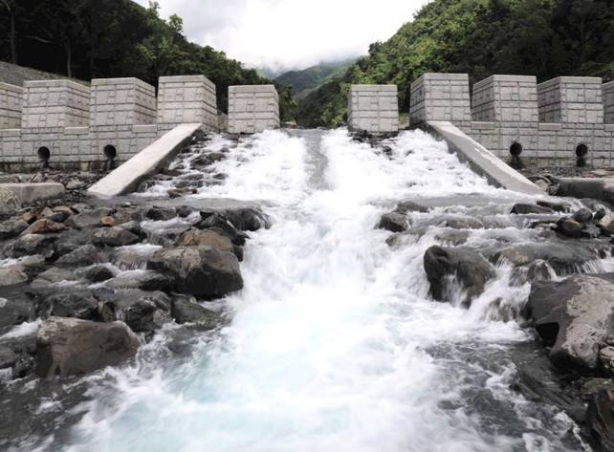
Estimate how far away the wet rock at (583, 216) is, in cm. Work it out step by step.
Edge pixels: (572, 216), (593, 216)
Actual size ≈ 28.8 cm
Size in pixels = 593 - 572 = 21 px
Focal length ≈ 450 px
Depth = focal length * actual size / size in pixels = 450 * 28.8 / 21 = 617.1 cm
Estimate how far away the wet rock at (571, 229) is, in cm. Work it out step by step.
Edge pixels: (556, 228), (583, 228)
Actual size ≈ 32.7 cm
Size in pixels = 583 - 556 = 27 px
Depth = focal length * actual size / size in pixels = 450 * 32.7 / 27 = 545.0 cm
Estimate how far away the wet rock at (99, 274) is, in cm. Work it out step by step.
Edge pixels: (85, 279), (111, 269)
Actual size ≈ 30.3 cm
Size in pixels = sqrt((111 - 85)^2 + (279 - 269)^2) = 28 px
Depth = focal length * actual size / size in pixels = 450 * 30.3 / 28 = 487.0 cm
